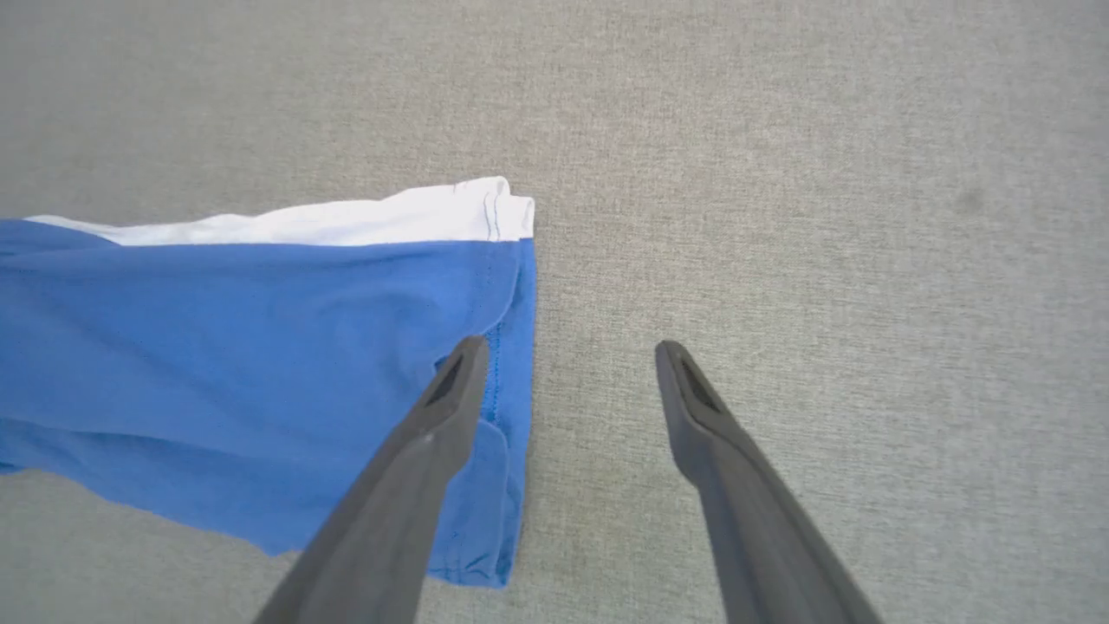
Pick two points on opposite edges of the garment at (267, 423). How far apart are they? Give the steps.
True span: about 14.4 cm
Edges: (267, 213), (267, 551)
Apparent span = 551 - 213 = 338 px
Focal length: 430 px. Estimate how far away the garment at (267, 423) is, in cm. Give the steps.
Distance = focal length * true span / apparent span = 430 * 14.4 / 338 = 18.3 cm
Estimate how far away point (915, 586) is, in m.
0.14
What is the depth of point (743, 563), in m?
0.06
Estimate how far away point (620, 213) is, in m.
0.18
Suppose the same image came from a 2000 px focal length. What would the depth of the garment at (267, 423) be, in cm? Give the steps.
Distance = focal length * true span / apparent span = 2000 * 14.4 / 338 = 85.2 cm
